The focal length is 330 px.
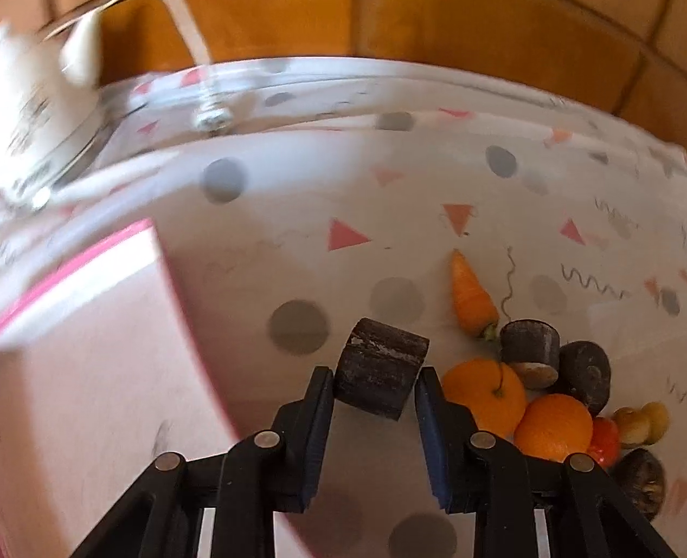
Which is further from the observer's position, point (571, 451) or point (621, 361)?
point (621, 361)

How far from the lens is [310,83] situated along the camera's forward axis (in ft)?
0.987

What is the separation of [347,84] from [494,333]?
27.5 centimetres

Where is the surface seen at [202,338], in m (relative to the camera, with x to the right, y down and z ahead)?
(-0.073, 0.030, 0.159)

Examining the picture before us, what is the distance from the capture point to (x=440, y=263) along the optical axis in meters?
0.195

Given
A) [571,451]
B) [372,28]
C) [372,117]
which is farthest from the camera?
[372,28]

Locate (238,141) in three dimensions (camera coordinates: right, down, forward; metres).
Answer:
(-0.074, -0.095, 0.210)

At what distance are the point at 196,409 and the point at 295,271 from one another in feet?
0.298

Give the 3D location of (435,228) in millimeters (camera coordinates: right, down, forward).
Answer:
(60, -33, 211)

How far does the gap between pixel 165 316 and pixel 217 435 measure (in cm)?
7.1

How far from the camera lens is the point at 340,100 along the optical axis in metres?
0.285

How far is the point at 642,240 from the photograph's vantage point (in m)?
0.227

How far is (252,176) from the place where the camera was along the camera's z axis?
0.214 metres

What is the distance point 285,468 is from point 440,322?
12.7cm

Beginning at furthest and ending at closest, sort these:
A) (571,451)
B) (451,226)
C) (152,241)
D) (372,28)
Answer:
(372,28), (451,226), (152,241), (571,451)

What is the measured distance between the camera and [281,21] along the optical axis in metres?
0.272

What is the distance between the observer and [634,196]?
244 millimetres

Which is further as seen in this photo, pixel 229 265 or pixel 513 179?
pixel 513 179

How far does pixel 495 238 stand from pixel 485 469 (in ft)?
0.595

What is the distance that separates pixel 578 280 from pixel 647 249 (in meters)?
0.129

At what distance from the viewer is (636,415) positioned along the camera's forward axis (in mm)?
120

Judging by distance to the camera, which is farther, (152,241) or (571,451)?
(152,241)

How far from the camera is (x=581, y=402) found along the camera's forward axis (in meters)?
0.118
